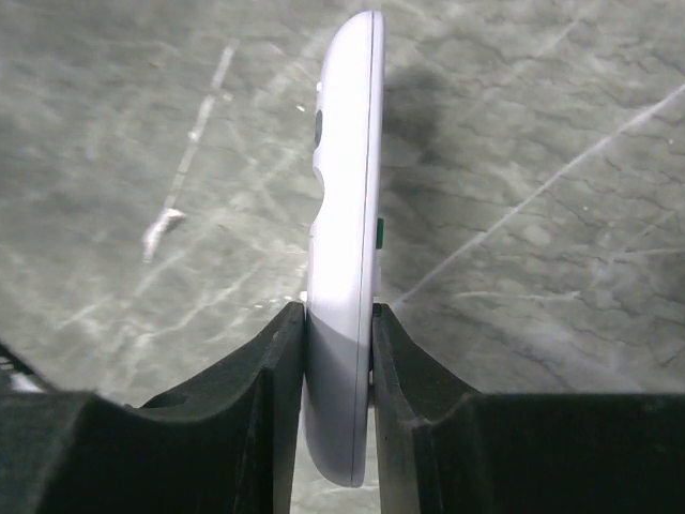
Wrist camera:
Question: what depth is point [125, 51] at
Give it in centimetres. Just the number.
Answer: 22.6

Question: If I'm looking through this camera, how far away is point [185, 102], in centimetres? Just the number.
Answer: 21.8

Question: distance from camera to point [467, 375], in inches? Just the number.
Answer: 7.4

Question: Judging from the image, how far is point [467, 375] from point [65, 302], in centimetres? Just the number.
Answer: 21.8

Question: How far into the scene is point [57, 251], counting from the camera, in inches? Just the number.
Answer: 10.1

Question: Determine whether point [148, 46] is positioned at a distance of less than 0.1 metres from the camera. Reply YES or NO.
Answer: NO

